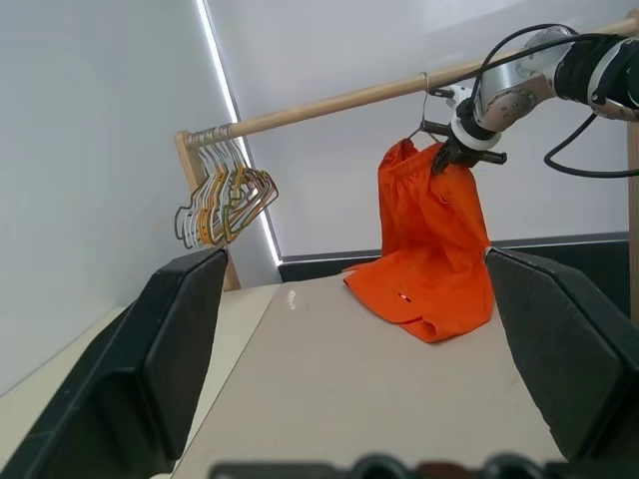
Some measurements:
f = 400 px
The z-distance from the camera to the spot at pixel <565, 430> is 0.073 metres.
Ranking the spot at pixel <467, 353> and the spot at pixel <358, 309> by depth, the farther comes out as the spot at pixel <358, 309>.
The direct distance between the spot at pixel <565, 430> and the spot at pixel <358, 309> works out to 0.539 metres.
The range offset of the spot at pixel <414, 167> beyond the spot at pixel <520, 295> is 0.516 metres.
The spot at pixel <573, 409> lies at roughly 0.071 metres from the camera.
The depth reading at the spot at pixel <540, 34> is 0.397 metres.
